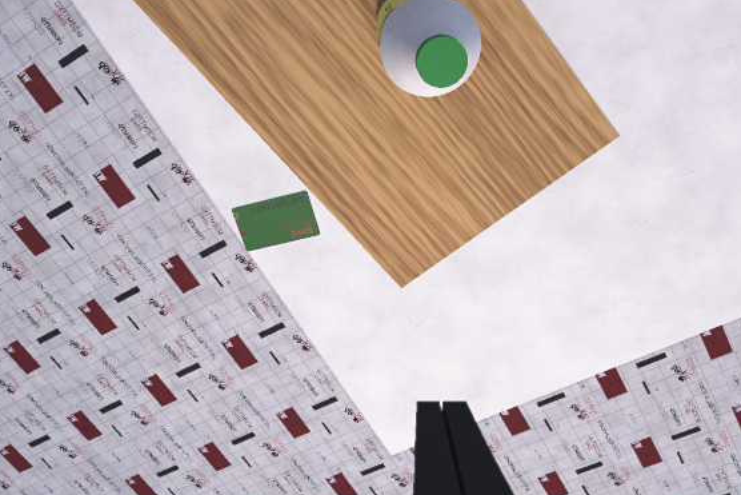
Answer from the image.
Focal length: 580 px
Between the bottle at (435,51) and the point at (461,16), my fingertips are closest to the bottle at (435,51).
